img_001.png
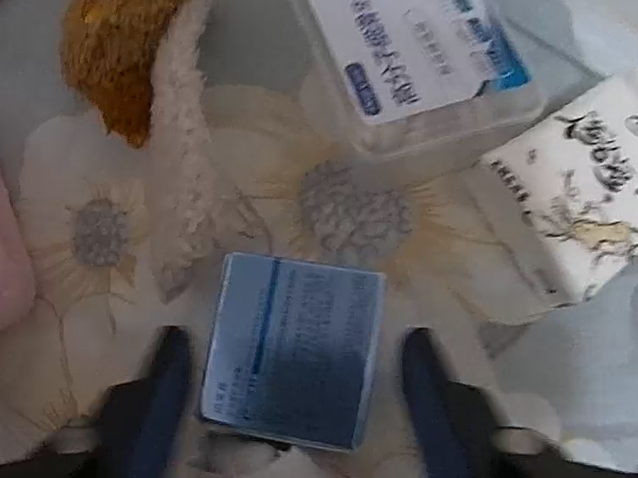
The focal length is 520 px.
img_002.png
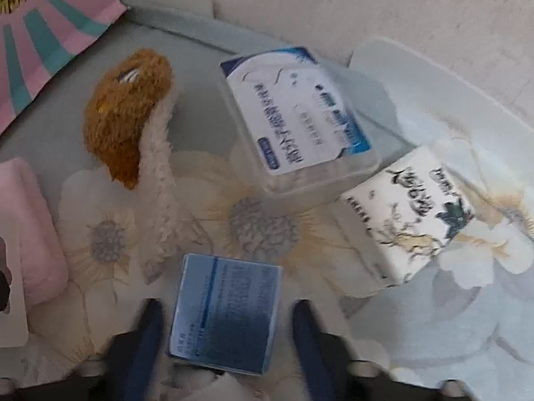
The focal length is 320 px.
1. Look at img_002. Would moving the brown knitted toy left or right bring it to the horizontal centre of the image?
Right
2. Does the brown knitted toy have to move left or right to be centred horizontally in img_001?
Right
